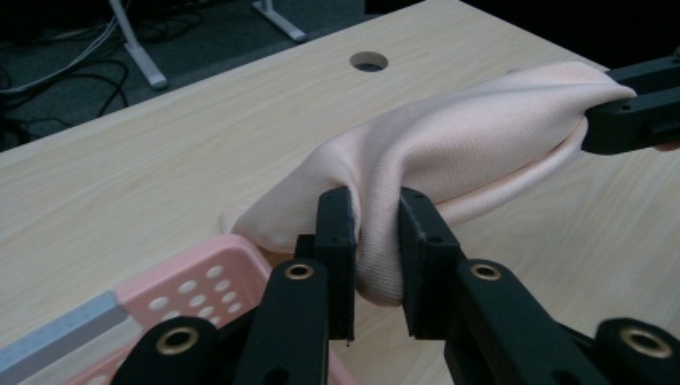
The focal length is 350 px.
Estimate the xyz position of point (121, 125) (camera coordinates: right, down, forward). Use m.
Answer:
(-0.229, -0.070, 0.361)

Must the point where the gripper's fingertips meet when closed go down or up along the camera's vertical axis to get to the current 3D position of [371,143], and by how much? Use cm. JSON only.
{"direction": "up", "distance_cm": 2.5}

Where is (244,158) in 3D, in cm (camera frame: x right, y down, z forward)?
(-9.3, -3.4, 33.7)

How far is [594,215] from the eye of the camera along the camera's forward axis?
12.09 inches

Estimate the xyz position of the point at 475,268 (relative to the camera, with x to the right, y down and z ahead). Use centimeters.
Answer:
(2.8, 1.6, 7.1)

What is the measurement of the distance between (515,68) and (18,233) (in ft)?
1.810

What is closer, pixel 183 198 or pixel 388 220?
pixel 388 220

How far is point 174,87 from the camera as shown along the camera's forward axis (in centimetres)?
156.9

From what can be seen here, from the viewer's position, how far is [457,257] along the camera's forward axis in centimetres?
7.5

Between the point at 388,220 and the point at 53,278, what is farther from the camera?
the point at 53,278

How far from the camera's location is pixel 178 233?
0.928ft

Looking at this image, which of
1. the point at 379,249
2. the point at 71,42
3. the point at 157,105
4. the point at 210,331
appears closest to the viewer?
the point at 210,331

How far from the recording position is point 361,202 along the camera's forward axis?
4.05 inches

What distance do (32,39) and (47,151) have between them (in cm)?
203.1

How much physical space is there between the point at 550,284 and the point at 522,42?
0.379 metres

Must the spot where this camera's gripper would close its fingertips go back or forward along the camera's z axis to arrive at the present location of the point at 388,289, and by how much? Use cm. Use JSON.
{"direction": "back", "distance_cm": 2.5}

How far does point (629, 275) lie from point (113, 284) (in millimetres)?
395

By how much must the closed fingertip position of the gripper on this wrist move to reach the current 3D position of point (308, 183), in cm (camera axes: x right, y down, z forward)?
(-2.1, -1.1, 1.1)

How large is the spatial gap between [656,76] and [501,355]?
160mm

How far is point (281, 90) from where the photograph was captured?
40.6cm

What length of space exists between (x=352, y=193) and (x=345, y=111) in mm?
295

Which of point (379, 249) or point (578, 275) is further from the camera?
point (578, 275)

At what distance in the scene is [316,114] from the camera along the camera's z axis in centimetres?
38.0

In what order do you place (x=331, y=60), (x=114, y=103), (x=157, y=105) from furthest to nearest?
1. (x=114, y=103)
2. (x=331, y=60)
3. (x=157, y=105)

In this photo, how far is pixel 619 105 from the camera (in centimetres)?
13.6

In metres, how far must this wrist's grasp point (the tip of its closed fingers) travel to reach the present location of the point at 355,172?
0.015

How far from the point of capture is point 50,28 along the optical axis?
176.5cm
